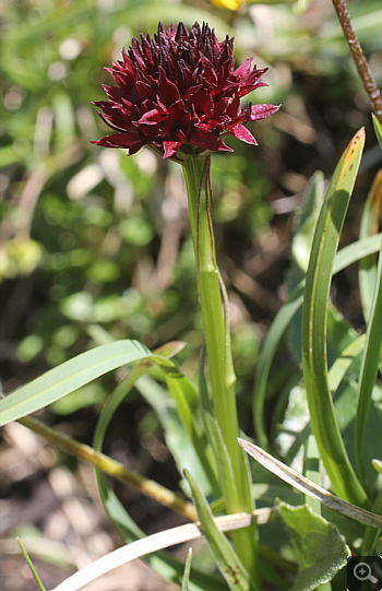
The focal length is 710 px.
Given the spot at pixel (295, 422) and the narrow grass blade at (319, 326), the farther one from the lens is the spot at pixel (295, 422).
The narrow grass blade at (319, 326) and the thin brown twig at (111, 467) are 0.036 m apart.
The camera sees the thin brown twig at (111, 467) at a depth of 0.101 m.
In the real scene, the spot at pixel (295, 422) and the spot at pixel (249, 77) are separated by 0.055 m, point to point.
